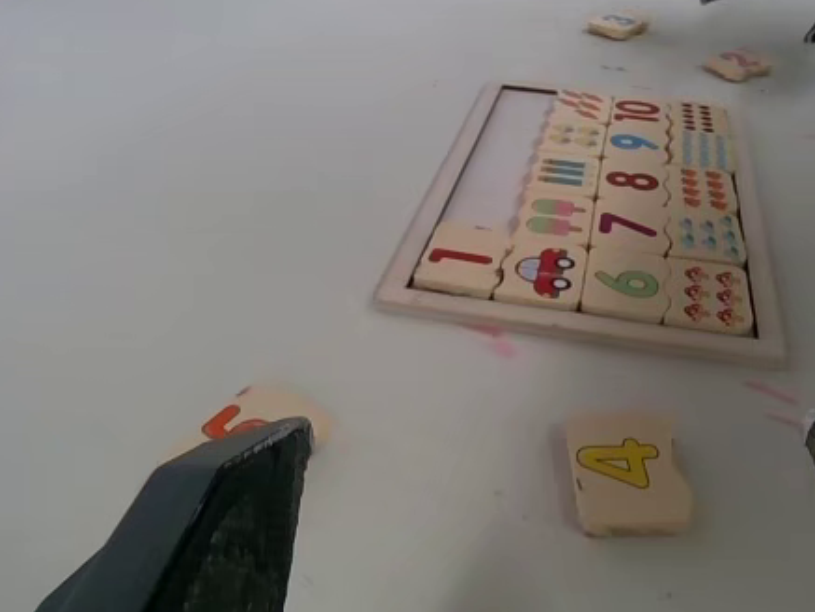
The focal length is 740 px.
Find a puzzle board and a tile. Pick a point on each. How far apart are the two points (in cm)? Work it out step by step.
Puzzle board: pixel (590, 215), depth ≈ 28.5 cm
Tile: pixel (623, 280), depth ≈ 25.2 cm
Offset in the image plane ≈ 3.0 cm
Depth offset = 28.5 − 25.2 = 3.3 cm
Straight-line distance = √(offset in the image plane² + depth offset²) = √(3.0² + 3.3²) = 4.5 cm
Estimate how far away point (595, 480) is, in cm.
18.4
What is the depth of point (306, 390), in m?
0.213
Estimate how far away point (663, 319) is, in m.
0.238
